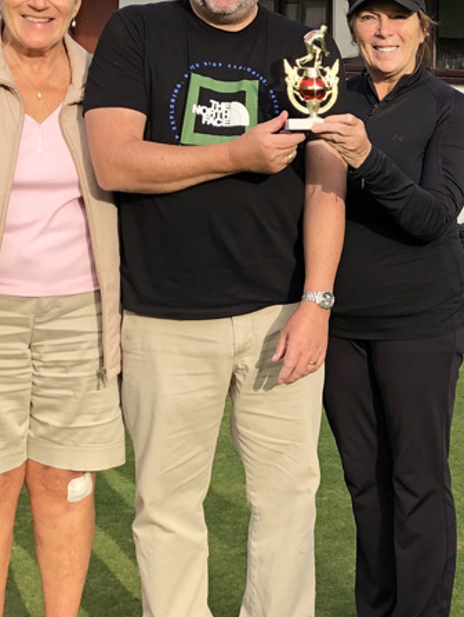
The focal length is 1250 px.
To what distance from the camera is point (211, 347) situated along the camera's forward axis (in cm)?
321

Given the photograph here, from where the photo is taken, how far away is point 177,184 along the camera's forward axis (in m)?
2.98

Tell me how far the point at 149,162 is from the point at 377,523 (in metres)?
1.27

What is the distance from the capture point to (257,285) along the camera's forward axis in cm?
319

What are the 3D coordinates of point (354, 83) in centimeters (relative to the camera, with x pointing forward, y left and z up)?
(351, -34, 63)

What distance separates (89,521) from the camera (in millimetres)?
3381

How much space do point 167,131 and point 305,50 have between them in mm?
418

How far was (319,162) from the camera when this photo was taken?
10.2 ft

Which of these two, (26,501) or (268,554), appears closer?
(268,554)

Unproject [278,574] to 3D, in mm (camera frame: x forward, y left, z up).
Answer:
(3366, -123, -712)

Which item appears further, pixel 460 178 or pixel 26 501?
pixel 26 501

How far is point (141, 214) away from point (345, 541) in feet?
6.03

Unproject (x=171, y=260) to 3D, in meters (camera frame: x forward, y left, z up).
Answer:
(3.14, 0.15, 0.12)

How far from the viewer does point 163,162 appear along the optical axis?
2946 mm

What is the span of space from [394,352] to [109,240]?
2.62 ft

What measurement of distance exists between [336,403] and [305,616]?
0.58m

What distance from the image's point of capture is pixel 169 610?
3.35 meters

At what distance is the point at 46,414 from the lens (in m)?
3.25

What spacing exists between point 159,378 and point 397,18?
111cm

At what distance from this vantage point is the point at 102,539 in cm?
450

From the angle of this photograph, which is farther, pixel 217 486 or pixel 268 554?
pixel 217 486
